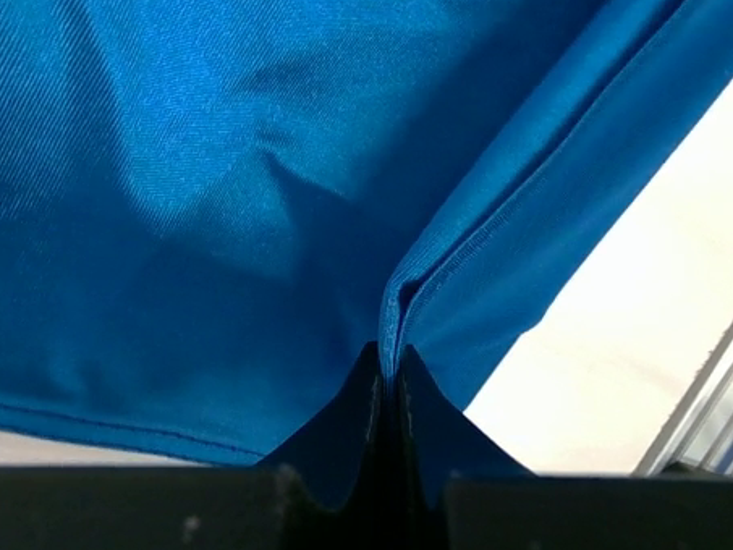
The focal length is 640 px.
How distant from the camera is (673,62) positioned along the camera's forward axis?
147 millimetres

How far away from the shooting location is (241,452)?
0.498 ft

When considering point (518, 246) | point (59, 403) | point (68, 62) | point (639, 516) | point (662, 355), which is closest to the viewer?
point (639, 516)

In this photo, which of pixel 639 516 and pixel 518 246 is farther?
pixel 518 246

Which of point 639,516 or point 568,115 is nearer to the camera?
point 639,516

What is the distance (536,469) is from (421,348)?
11.0cm

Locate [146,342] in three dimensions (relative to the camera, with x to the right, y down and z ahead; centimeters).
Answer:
(-4.3, 1.3, 12.7)

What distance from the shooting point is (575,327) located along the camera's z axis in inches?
8.33

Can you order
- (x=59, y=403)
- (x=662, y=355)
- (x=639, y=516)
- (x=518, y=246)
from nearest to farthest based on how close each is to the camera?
(x=639, y=516) < (x=59, y=403) < (x=518, y=246) < (x=662, y=355)

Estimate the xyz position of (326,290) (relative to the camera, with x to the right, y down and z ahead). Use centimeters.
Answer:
(-0.8, 0.3, 13.6)

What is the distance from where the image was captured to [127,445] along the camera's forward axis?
139 millimetres

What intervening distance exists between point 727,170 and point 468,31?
14.0cm

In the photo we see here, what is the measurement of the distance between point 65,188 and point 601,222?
12.9cm

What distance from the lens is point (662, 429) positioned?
26.9cm

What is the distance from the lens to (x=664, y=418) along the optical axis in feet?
0.871

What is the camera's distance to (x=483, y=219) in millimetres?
136

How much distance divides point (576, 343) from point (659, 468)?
0.111 meters

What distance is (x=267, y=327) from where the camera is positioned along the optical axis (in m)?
0.136

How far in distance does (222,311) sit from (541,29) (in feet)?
0.296

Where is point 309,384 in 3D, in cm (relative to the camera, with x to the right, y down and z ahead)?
(-1.3, 2.5, 14.4)

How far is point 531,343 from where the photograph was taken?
0.671 feet

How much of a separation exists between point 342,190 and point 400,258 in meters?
0.020
